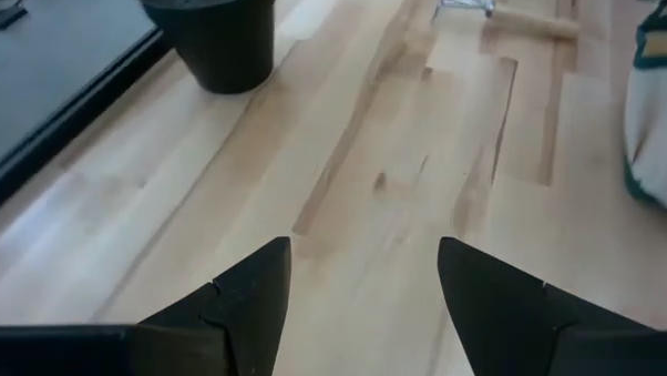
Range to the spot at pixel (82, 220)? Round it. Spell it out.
Twenty-eight centimetres.
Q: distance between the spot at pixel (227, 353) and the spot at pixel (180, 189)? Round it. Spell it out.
Twenty-six centimetres.
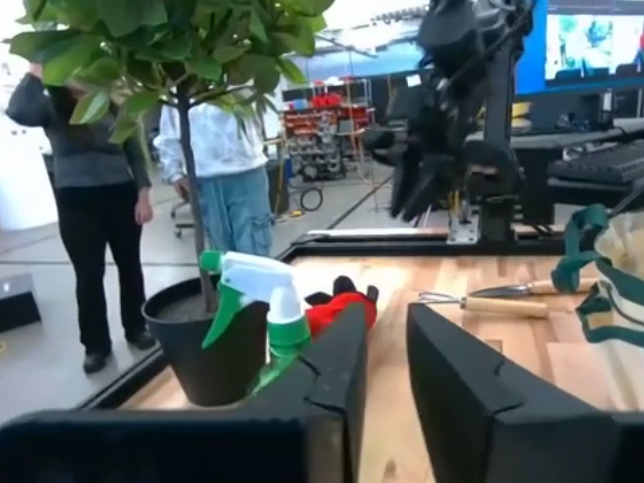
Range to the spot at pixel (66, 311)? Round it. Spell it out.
Two hundred seventy-one centimetres.
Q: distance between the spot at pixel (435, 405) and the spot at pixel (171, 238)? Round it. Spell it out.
Three hundred seventy centimetres.
